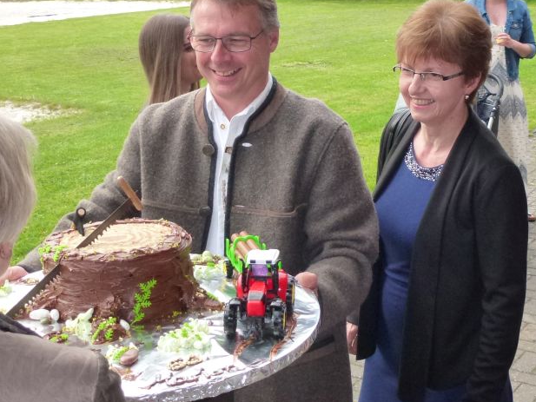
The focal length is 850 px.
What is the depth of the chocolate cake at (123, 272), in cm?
129.8
